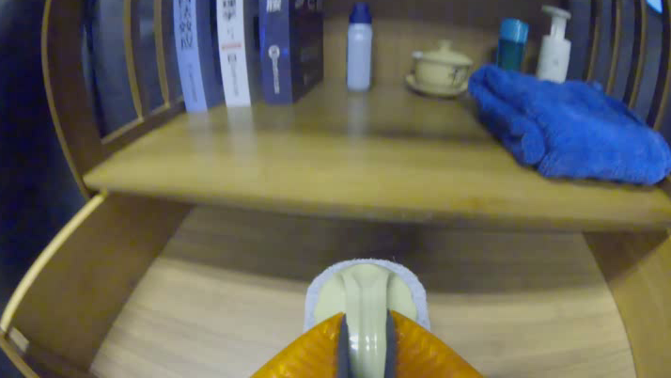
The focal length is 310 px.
**Question:** How much distance lies between the point at x=254, y=250 and the point at x=445, y=319, point to point? (in inches) Just the number.
**Answer:** 7.6

**Question:** How much distance lies between the point at x=303, y=87 and the point at x=298, y=153, point to point? (in inches) Just the number.
**Answer:** 7.1

**Question:** How much distance lies between the point at x=375, y=302 and the point at x=413, y=358, point to point? (in inches) Just the number.
**Answer:** 1.7

**Question:** closest to cam between the point at x=303, y=87 and the point at x=168, y=321?
**Answer:** point at x=168, y=321

